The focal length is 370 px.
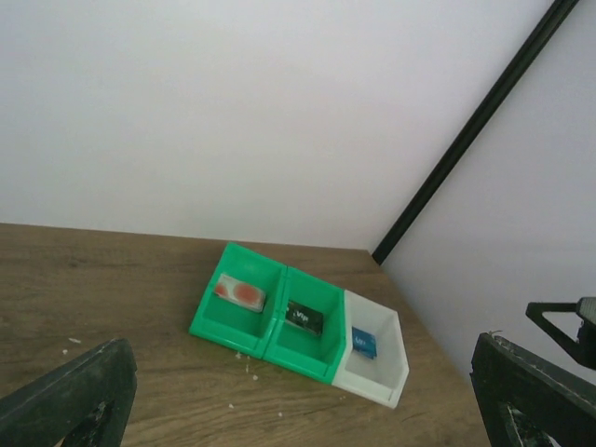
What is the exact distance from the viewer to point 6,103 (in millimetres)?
488

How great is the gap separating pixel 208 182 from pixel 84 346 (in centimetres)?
34.5

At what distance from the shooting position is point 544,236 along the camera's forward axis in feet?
2.427

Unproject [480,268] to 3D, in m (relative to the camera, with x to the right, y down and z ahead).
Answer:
(0.415, 0.097, 0.840)

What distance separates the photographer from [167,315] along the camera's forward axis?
0.586 metres

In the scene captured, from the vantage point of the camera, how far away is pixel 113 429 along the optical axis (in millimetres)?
84

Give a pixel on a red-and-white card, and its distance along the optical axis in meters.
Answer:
[240, 293], 0.684 meters

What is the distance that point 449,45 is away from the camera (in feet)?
2.356

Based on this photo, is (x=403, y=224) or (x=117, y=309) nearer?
(x=117, y=309)

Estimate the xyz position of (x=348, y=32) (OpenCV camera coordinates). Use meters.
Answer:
(0.080, -0.332, 0.619)

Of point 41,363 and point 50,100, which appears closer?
point 41,363

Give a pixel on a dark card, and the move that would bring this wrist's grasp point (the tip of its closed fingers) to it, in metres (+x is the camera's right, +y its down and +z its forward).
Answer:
[304,318], offset (0.005, 0.141, 0.608)

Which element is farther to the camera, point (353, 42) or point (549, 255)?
point (549, 255)

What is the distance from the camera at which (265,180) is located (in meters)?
0.752

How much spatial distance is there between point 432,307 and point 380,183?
34.3cm

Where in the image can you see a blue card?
[363,342]

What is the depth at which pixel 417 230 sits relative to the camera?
99.9cm

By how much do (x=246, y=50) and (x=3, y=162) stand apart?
39.9 centimetres

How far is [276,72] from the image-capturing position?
612mm

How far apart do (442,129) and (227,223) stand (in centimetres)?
55.0
